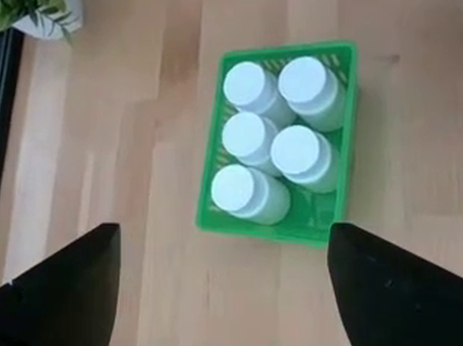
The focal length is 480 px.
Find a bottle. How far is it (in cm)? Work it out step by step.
Location: (253, 197)
Edge pixels: (244, 218), (257, 170)
Size in the image = sqrt((257 - 244)**2 + (218 - 170)**2) = 50 px
Real size ~ 3.8 cm
Distance = focal length * real size / size in the image = 480 * 3.8 / 50 = 36.5 cm
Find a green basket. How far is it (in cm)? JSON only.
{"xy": [318, 211], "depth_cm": 39.2}
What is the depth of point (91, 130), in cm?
56.8
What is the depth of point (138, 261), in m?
0.485
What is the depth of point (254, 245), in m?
0.420
